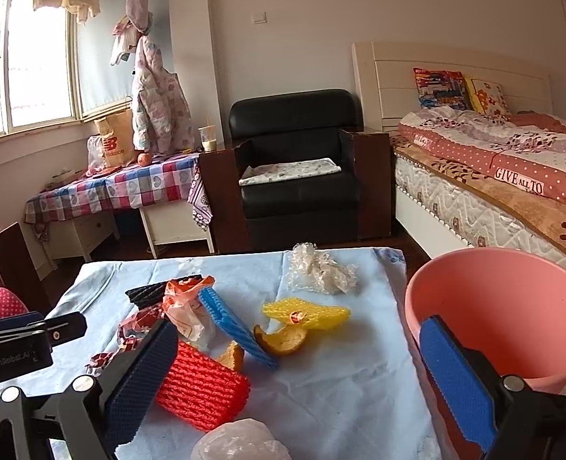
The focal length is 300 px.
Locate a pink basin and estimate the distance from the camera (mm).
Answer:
(504, 312), 328 mm

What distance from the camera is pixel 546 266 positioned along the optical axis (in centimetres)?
26.8

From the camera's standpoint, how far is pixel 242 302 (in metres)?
0.374

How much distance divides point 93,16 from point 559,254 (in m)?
2.724

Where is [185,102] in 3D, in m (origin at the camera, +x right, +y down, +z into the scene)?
(-0.636, -0.822, 1.778)

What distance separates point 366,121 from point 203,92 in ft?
3.622

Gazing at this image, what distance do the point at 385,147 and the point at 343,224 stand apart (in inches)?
16.98

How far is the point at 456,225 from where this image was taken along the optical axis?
855mm

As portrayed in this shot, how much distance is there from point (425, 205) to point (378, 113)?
3.230 ft

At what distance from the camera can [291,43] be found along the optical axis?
180.9 cm

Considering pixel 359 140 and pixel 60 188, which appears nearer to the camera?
pixel 359 140

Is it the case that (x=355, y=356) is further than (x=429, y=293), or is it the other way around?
(x=429, y=293)

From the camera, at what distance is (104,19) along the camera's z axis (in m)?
1.715

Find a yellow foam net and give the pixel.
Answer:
(308, 314)

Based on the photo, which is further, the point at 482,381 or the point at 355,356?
the point at 355,356

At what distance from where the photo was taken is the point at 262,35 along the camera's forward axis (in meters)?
1.795

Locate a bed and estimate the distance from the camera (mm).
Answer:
(544, 183), 490 mm

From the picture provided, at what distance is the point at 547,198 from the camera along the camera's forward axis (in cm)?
49.0

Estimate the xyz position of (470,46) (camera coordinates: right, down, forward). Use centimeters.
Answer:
(140.1, -140.9, 167.2)

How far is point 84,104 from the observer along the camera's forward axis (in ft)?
6.572
